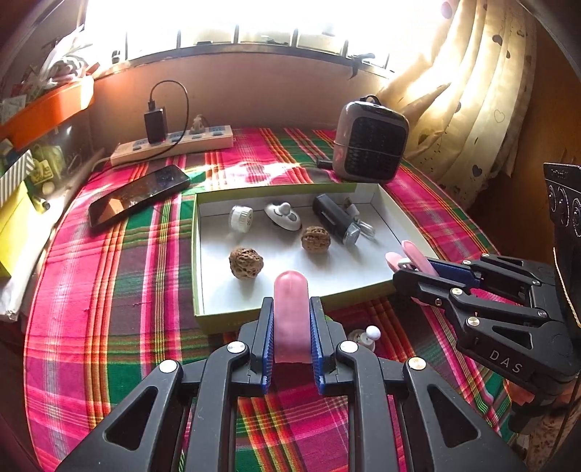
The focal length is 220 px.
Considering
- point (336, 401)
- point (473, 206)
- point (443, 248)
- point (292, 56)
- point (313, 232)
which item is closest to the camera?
point (336, 401)

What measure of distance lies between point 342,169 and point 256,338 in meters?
0.308

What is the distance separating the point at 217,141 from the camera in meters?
0.371

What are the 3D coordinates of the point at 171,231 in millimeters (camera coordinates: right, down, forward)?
(-136, -18, 230)

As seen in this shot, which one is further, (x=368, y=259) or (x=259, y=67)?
(x=259, y=67)

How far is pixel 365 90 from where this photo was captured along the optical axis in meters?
0.483

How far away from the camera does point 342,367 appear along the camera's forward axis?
7.1 cm

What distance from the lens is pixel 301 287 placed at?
0.112m

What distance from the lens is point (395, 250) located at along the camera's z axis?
9.96 inches

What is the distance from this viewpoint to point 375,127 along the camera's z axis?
0.917 ft

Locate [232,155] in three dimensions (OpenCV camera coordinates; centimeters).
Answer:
(-10.3, -16.3, 36.8)

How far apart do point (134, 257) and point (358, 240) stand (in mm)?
255

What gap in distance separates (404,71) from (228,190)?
563mm

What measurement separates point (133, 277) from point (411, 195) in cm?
44.2

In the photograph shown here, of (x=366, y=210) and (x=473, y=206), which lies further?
(x=473, y=206)

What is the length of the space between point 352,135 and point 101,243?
0.368 meters

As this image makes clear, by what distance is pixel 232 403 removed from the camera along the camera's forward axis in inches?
2.22

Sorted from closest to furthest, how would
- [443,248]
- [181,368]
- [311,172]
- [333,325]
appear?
[181,368] < [333,325] < [443,248] < [311,172]

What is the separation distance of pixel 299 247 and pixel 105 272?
21.8 centimetres

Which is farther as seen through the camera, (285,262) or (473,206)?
(473,206)

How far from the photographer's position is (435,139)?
0.503m

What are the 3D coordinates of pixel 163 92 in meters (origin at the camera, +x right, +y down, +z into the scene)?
(-0.300, -0.366, 0.373)

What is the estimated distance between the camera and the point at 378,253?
0.805ft
